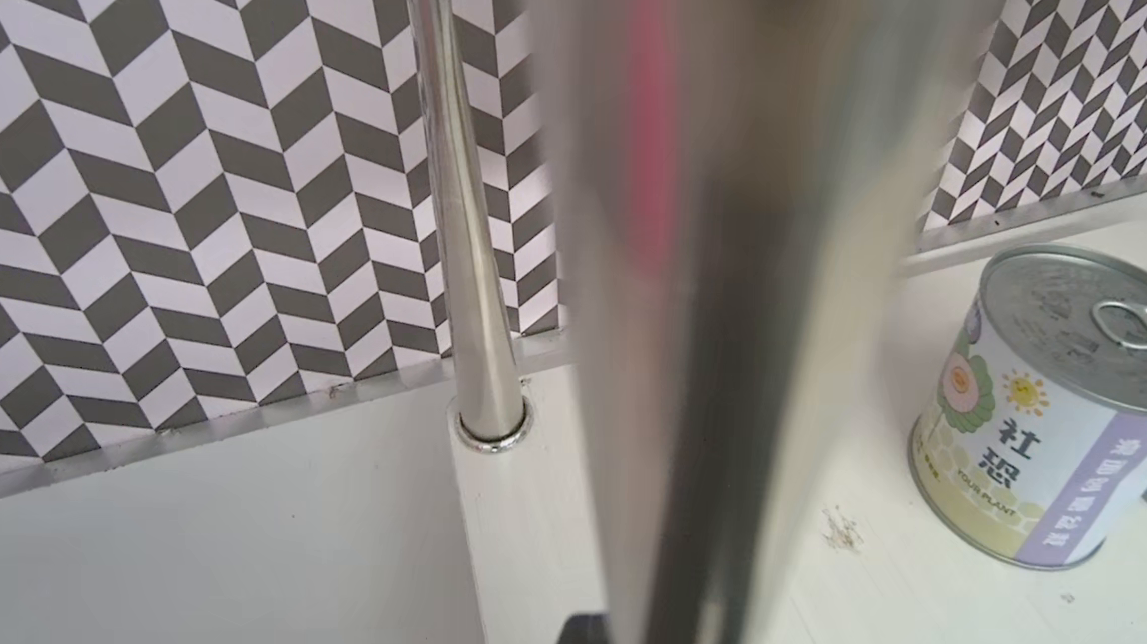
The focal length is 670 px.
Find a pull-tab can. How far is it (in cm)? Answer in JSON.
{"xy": [1056, 404], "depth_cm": 20.3}
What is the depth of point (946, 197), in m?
0.49
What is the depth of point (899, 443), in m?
0.28
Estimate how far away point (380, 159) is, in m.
0.32
